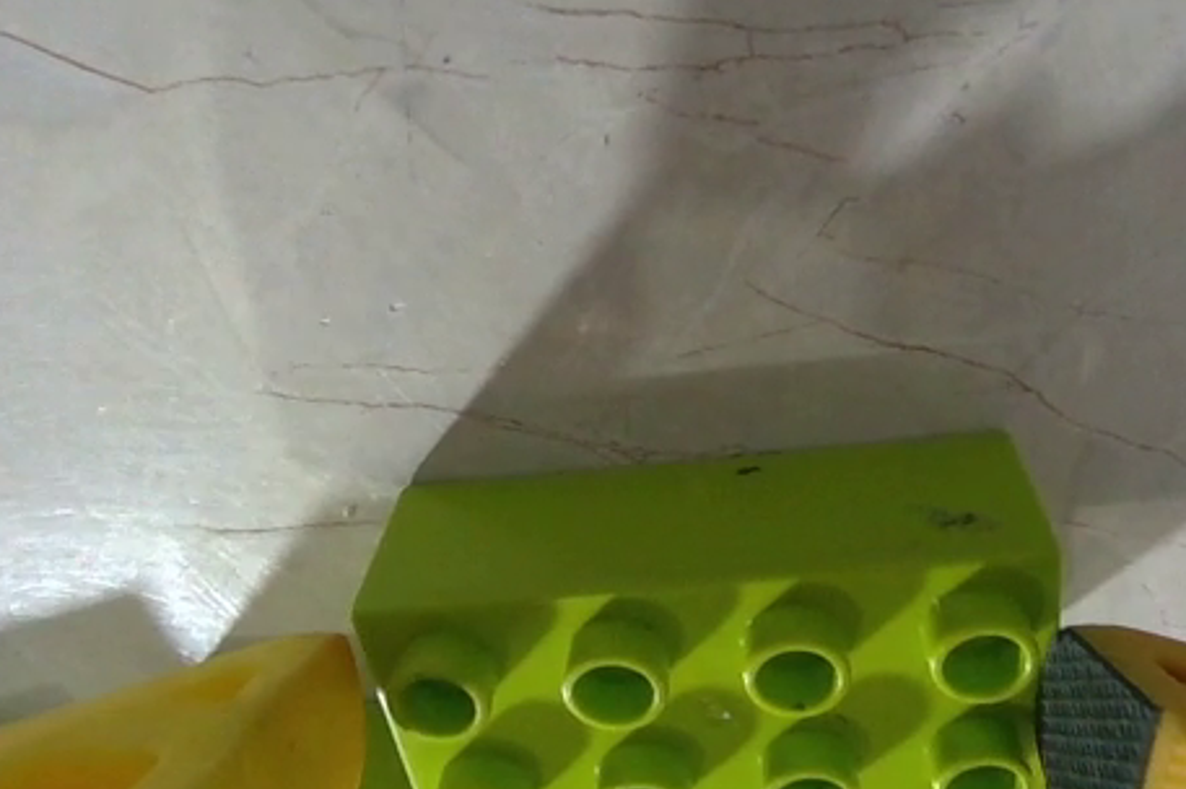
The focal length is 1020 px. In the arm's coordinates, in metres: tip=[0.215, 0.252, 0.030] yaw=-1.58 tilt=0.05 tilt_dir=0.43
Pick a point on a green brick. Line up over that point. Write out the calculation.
Green brick: pixel (725, 624)
Spot straight below the gripper: (702, 680)
Gap right in the image: about 0.002 m
Gap up in the image: about 0.006 m
Image right, in the arm's axes = (cos(yaw), sin(yaw)) = (cos(-1.58), sin(-1.58)) = (-0.009, -1.000)
Image up, in the arm's axes = (-sin(yaw), cos(yaw)) = (1.000, -0.009)
Move = gap right * image right + gap up * image up = 0.002 * (-0.009, -1.000) + 0.006 * (1.000, -0.009) = (0.006, -0.002) m
New position = tip + move = (0.215, 0.252) + (0.006, -0.002) = (0.221, 0.250) m
Distance to move = sqrt(0.006^2 + (-0.002)^2) = 0.006 m
Already lined up (within 0.02 m)? 0.006 < 0.02, so yes
